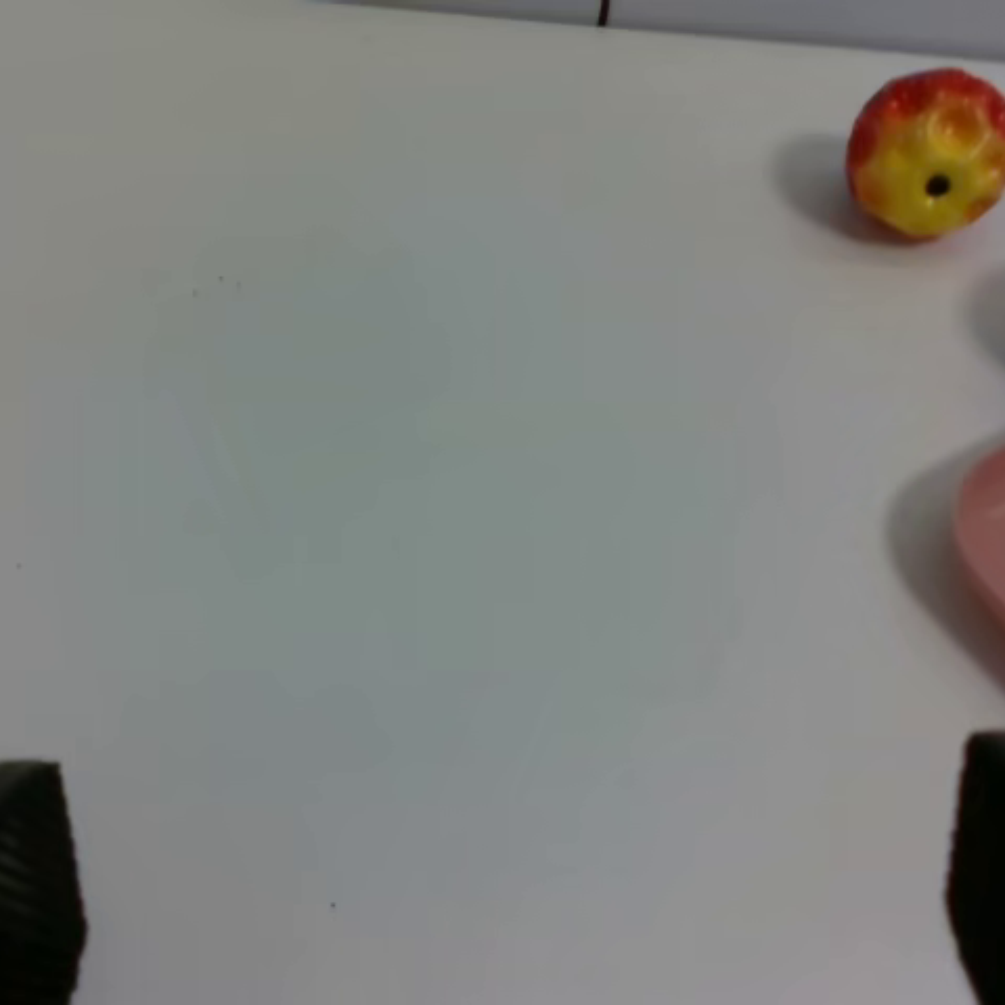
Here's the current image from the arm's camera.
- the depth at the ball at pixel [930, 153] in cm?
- 48.9 cm
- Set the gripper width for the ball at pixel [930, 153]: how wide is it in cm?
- 6.3 cm
